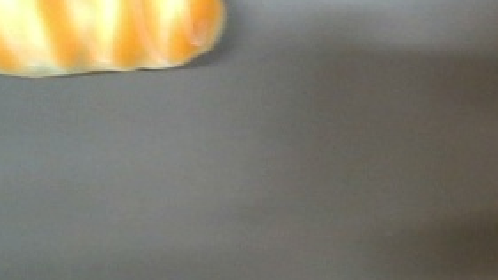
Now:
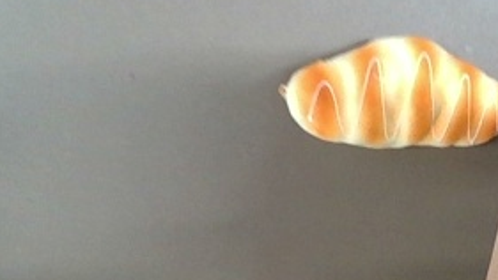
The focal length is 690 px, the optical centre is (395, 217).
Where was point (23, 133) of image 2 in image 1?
out of view
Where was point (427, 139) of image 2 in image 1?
[89, 61]
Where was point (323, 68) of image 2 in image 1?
out of view
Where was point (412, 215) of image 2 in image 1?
[119, 162]
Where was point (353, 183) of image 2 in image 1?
[27, 125]
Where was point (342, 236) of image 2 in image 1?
[27, 193]
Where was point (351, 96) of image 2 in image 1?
out of view
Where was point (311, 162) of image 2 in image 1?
out of view
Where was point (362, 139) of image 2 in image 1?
out of view
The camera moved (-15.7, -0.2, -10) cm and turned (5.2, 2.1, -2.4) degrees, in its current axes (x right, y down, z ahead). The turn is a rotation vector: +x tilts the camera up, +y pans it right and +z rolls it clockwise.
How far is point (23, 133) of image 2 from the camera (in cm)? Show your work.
Match in image 1: out of view, so can't triangulate
Estimated depth ≈ 36.0 cm
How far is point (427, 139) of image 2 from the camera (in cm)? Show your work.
Match in image 1: (89, 61)
Lens distortion: small
Corrected for the turn = (89, 61) rotated by (-5.2, -2.1, 2.4) degrees = (69, 111)
Parallax in x = 69 - 427 = -358 px
Pixels from centre = 69 - 395 = -326 px
Depth = (focal length × move right - pixels from centre × move ahead) / parallax = (690 × (-15.7) - (-326) × (-10)) / (-358) = (-10833 - 3260) / (-358) = -14093 / (-358) = 39.4 cm
